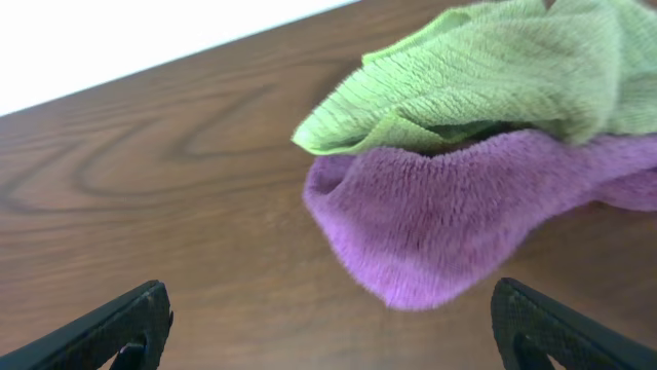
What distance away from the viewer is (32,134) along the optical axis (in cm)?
35.1

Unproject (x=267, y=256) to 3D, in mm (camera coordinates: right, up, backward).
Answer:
(-41, -51, -235)

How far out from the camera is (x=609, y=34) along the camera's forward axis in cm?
15.3

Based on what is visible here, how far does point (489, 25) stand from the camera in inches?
6.73

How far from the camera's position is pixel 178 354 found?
0.750ft

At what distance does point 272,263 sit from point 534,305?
7.07 inches

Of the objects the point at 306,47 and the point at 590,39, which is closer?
the point at 590,39

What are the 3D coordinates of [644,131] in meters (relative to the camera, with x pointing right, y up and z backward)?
(0.146, 0.024, -0.152)

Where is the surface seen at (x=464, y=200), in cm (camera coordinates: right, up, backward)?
(6.4, -0.8, -15.4)

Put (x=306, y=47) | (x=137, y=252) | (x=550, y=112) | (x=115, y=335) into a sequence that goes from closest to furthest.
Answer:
(x=115, y=335)
(x=550, y=112)
(x=137, y=252)
(x=306, y=47)

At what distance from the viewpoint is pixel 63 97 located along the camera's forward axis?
0.359 metres

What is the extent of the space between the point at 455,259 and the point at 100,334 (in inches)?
5.42

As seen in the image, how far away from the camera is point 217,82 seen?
11.96 inches

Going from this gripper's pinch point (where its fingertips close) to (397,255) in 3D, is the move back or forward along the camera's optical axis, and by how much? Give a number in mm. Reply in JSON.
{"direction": "forward", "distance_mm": 66}

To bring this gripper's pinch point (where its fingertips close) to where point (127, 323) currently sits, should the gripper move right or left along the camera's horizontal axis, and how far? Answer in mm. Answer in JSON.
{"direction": "left", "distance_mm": 46}

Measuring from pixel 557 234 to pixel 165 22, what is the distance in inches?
13.88

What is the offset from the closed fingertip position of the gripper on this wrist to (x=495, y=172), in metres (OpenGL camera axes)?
(0.078, 0.040, -0.056)

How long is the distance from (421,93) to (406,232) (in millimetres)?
74

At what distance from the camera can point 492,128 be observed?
176mm

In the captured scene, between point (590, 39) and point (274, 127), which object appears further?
point (274, 127)

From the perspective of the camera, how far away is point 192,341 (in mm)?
229

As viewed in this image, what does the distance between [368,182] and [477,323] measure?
105 millimetres

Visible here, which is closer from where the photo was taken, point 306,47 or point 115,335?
point 115,335

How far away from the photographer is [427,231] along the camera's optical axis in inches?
6.20

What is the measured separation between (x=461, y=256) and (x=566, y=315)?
0.085 m

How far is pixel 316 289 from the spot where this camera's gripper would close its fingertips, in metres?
0.129

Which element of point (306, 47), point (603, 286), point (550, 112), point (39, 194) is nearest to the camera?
point (550, 112)
